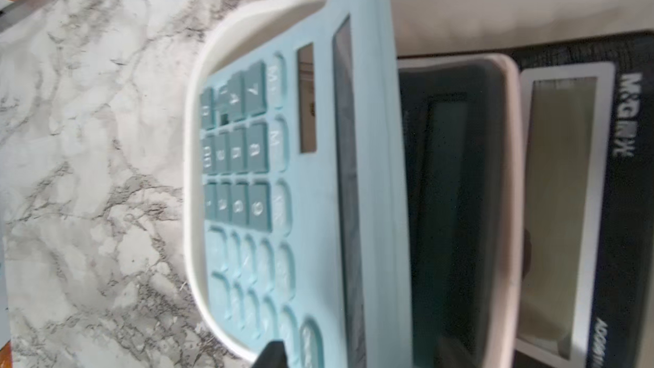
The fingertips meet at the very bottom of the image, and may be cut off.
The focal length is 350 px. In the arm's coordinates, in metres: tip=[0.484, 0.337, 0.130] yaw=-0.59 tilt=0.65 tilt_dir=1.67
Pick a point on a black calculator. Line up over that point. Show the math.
Black calculator: pixel (619, 179)
Where the gripper would land: (443, 266)
Gap right in the picture ≈ 0.073 m
Gap up in the picture ≈ 0.048 m
Picture right, in the arm's axes = (cos(yaw), sin(yaw)) = (cos(-0.59), sin(-0.59)) = (0.831, -0.556)
Picture up, in the arm's axes = (-sin(yaw), cos(yaw)) = (0.556, 0.831)
Move = gap right × picture right + gap up × picture up = 0.073 × (0.831, -0.556) + 0.048 × (0.556, 0.831) = (0.087, -0.001) m
Target = tip + move = (0.484, 0.337) + (0.087, -0.001) = (0.571, 0.336) m
Distance to move = √(0.087² + (-0.001)²) = 0.087 m
Lined up to begin with (within 0.02 m)? 0.087 ≥ 0.02, so no
